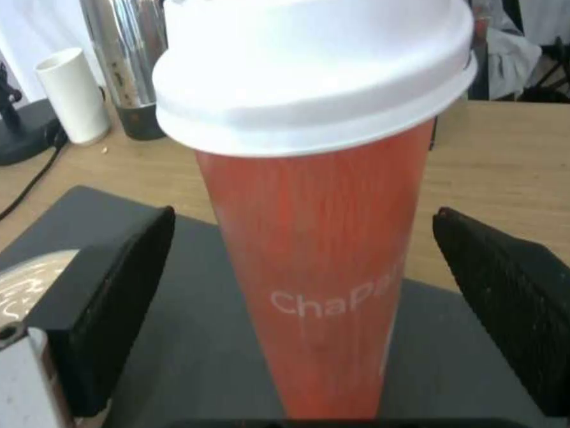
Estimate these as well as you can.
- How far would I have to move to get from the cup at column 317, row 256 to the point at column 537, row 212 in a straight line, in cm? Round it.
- approximately 29 cm
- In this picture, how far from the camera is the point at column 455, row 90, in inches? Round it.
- approximately 3 in
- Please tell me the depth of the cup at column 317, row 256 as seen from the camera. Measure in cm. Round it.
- approximately 8 cm
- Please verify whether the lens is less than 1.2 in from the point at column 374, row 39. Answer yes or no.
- no
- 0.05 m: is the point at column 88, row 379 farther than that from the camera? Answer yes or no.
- yes
